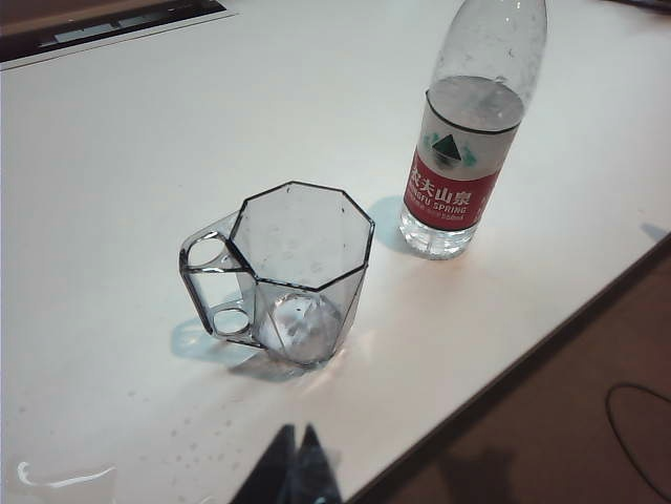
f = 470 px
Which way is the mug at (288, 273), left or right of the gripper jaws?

I'd say left.

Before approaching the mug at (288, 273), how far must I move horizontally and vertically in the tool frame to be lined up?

Go 3.0 cm to the left and 8.8 cm down.

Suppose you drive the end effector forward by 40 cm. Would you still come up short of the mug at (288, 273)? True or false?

false

